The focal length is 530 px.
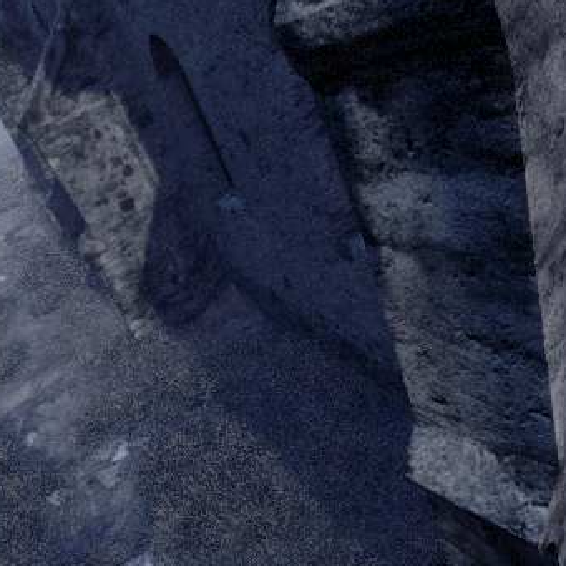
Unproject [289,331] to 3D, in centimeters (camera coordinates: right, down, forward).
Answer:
(7, 68, 745)

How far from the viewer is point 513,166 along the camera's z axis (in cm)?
154

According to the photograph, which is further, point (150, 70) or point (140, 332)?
point (140, 332)

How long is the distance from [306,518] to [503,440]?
2.90 metres

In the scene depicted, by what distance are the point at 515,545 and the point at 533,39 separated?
193cm

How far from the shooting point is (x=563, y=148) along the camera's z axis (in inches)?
67.3

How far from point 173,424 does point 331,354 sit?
7.07ft

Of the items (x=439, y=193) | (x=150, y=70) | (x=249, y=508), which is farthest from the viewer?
(x=150, y=70)

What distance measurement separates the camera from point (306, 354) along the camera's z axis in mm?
6392

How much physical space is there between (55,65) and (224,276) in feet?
12.7

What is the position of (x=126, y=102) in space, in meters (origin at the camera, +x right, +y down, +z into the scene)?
(-2.17, -2.49, 7.21)

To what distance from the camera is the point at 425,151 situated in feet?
5.55

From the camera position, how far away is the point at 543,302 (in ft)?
5.69

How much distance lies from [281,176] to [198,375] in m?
3.35

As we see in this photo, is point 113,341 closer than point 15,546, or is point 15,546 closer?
point 15,546

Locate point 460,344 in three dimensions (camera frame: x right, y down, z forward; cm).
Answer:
(65, 23, 203)

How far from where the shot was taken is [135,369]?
797cm

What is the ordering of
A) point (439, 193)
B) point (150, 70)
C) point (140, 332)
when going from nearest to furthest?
point (439, 193), point (150, 70), point (140, 332)

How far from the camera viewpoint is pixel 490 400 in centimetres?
208

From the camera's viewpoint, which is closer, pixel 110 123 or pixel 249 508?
pixel 249 508

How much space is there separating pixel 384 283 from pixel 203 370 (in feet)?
16.9

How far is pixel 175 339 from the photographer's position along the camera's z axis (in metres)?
8.16

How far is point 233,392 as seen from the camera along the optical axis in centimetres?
669
